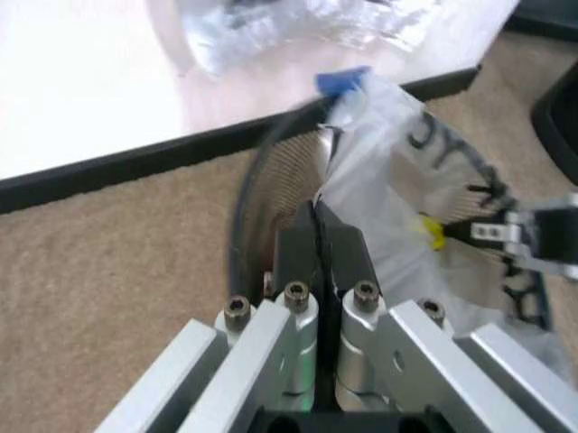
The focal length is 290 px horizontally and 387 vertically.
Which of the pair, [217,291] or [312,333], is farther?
[217,291]

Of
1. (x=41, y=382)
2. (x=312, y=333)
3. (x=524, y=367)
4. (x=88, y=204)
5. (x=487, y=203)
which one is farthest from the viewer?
(x=88, y=204)

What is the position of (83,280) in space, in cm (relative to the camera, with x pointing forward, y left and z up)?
(41.7, 29.3, -6.9)

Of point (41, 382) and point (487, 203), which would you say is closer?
point (487, 203)

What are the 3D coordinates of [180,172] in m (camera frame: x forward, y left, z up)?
(0.508, 0.187, 0.058)

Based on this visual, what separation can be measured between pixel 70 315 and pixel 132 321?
0.081m

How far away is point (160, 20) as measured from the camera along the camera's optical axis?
0.266 meters

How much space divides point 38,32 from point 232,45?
19.7 centimetres

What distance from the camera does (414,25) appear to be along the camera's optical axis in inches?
15.02

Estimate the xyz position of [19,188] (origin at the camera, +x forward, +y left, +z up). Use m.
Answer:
(0.414, 0.383, 0.031)

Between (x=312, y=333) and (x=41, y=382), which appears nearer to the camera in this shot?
(x=312, y=333)

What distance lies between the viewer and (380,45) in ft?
1.644

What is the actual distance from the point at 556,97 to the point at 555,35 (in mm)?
338

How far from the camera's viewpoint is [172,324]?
41.4cm

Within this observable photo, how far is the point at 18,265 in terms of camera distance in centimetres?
40.9

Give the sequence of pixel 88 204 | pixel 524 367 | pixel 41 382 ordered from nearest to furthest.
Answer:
pixel 524 367, pixel 41 382, pixel 88 204

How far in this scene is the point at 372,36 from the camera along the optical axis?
40.3cm

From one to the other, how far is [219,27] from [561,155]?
773mm

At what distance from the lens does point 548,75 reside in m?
0.812

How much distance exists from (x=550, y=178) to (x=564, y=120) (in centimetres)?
9.8

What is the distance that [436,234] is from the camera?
0.874ft

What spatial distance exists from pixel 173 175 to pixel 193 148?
51 millimetres

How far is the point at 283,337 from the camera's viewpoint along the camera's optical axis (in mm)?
74
